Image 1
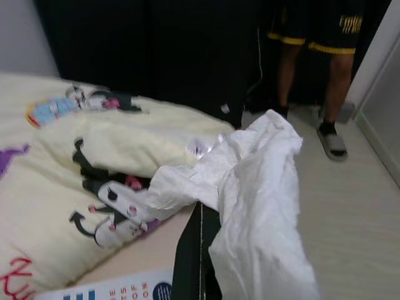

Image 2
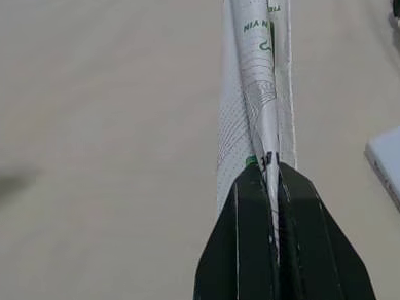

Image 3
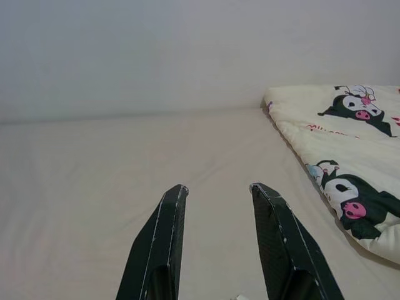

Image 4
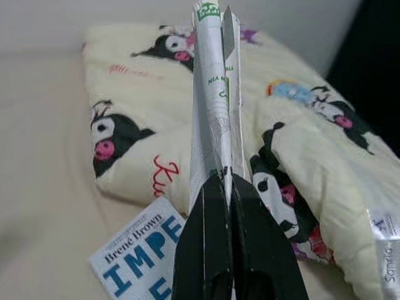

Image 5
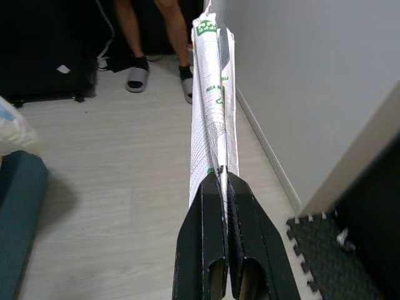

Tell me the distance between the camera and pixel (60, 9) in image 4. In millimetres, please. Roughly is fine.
846mm or so.
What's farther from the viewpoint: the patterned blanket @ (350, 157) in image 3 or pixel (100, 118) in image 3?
Pixel (100, 118) in image 3, it's more distant.
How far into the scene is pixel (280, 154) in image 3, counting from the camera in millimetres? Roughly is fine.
Estimated at 755mm.
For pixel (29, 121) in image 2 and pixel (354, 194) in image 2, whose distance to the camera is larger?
Pixel (29, 121) in image 2 is farther.
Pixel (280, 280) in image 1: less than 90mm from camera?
yep
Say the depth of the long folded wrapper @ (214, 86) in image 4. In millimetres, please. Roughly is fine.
Maybe 128mm.
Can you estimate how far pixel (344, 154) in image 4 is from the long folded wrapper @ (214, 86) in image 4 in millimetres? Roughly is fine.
About 398mm, straight-line.
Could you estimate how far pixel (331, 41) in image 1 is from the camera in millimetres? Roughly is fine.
1162mm or so.
